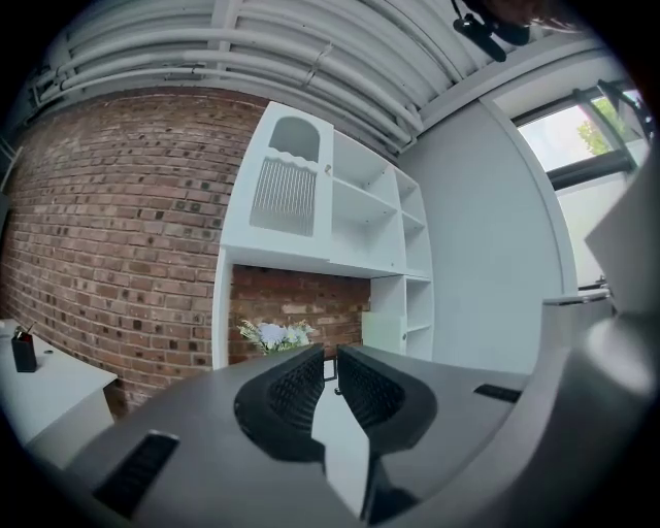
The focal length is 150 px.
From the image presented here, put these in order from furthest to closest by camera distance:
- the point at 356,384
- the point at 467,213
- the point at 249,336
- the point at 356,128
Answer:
the point at 356,128
the point at 467,213
the point at 249,336
the point at 356,384

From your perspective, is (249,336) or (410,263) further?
(410,263)

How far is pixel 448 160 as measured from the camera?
1031 millimetres

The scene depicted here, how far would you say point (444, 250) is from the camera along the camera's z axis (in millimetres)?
1076

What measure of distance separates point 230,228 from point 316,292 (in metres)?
0.546

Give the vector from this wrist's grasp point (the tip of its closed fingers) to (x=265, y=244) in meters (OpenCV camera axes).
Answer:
(-0.175, -0.107, 0.277)

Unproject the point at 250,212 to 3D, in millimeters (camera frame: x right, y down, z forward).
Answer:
(-214, -142, 382)

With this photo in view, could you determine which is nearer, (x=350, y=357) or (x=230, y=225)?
(x=350, y=357)

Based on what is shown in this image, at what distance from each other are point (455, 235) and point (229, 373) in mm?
1422

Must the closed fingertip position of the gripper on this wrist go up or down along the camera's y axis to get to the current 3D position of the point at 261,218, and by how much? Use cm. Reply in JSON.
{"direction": "up", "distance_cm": 18.5}

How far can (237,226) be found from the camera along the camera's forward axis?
0.360m

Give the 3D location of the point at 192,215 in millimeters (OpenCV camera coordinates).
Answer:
(-625, -231, 556)

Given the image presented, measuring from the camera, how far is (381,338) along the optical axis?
2.246 feet

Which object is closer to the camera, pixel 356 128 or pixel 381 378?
pixel 381 378

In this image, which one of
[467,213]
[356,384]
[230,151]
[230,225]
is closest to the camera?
[356,384]

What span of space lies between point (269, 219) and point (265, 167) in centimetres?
18.1

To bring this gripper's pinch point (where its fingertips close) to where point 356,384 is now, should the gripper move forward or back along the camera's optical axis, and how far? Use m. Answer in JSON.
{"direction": "back", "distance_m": 0.026}

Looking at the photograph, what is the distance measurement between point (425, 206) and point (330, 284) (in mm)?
1151

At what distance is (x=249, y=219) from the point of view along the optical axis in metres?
0.379

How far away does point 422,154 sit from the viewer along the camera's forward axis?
49.65 inches

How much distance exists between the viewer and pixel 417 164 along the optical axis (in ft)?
4.344

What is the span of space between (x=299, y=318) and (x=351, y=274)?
33.8cm

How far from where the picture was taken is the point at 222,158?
2.116ft

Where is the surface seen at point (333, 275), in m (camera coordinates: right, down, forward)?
(0.022, 0.058, 0.876)

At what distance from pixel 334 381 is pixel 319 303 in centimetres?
39.6

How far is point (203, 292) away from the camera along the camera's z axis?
0.549m

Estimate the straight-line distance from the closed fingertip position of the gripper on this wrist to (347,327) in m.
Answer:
0.830
